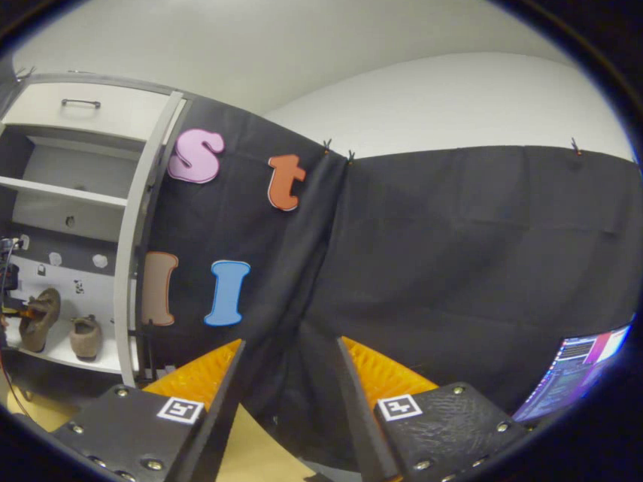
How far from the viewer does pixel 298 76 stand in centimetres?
170.3

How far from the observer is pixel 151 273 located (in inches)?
25.12

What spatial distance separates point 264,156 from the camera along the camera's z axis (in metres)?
0.896

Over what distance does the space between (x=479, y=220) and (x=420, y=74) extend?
1333 mm

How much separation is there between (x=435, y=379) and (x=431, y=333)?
17.1 cm

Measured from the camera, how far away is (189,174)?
700 mm

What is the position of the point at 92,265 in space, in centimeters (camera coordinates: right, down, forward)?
(-68.8, 8.5, 49.1)

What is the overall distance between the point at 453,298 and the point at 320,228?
59.9 cm

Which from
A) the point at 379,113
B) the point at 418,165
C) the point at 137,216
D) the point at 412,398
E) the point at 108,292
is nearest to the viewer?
the point at 412,398

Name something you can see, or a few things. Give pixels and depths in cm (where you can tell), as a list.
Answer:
- shoe [37, 318]
- black cloth wall [447, 267]: 68.2 cm
- screen [574, 371]

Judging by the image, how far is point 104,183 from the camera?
0.507m

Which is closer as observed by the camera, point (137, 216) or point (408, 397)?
point (408, 397)

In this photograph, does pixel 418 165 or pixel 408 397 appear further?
pixel 418 165

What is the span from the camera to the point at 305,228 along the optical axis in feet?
3.180

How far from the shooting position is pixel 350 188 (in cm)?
106.6

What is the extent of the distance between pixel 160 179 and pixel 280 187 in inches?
21.84

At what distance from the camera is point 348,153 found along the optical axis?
1351 mm

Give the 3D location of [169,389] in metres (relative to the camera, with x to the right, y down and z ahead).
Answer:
(-0.064, 0.075, 0.072)
